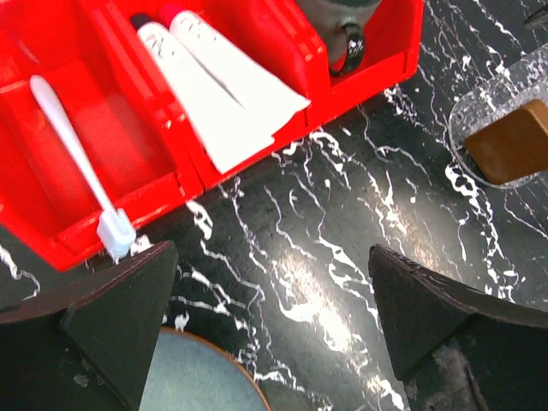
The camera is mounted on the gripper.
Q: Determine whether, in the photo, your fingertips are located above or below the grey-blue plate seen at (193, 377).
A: above
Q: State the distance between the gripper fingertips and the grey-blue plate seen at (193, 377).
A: 16.1 centimetres
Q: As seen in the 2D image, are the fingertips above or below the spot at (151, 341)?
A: above
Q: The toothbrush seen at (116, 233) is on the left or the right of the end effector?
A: left
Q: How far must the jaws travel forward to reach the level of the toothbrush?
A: 4.9 centimetres
